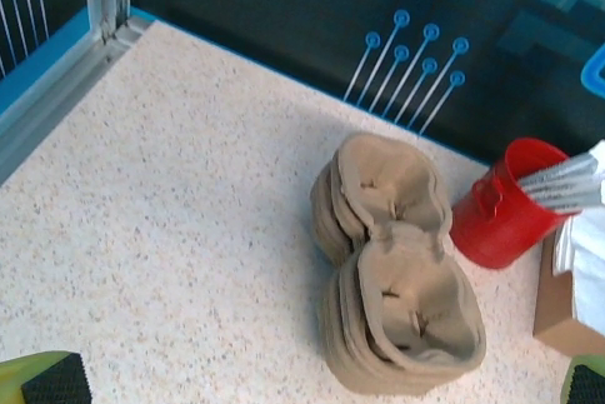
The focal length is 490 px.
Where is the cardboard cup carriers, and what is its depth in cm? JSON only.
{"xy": [396, 275], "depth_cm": 39.7}
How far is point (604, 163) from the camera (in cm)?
35.5
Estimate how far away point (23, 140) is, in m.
0.465
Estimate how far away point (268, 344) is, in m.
0.415
